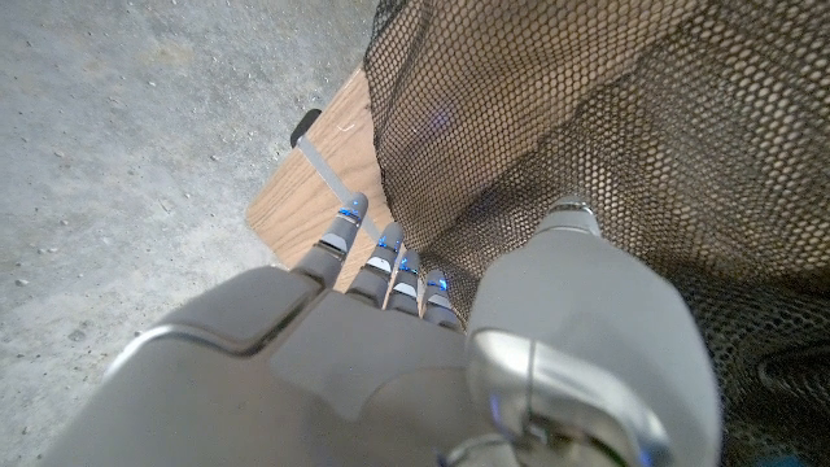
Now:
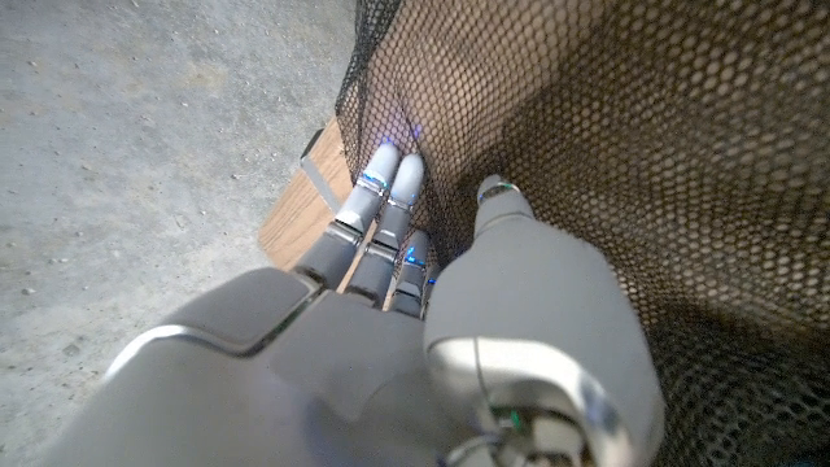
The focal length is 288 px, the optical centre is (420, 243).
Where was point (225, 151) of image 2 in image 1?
[200, 132]
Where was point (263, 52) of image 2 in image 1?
[229, 22]
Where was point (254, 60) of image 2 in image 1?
[219, 34]
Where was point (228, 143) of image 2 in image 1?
[203, 123]
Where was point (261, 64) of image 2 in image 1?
[226, 38]
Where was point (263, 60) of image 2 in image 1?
[230, 30]
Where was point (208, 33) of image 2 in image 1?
[166, 2]
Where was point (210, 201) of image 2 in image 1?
[193, 184]
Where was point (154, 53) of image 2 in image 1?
[111, 28]
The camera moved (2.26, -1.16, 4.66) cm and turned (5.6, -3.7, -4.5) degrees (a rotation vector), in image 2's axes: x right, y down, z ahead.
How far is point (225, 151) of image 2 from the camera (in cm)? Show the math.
Match in image 1: (200, 132)
Lens distortion: small, but non-square pixels can throw off triangulation
Depth by eye ≈ 82.3 cm
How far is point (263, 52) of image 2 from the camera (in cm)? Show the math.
Match in image 1: (229, 22)
Lens distortion: small, but non-square pixels can throw off triangulation
Depth by eye ≈ 82.8 cm
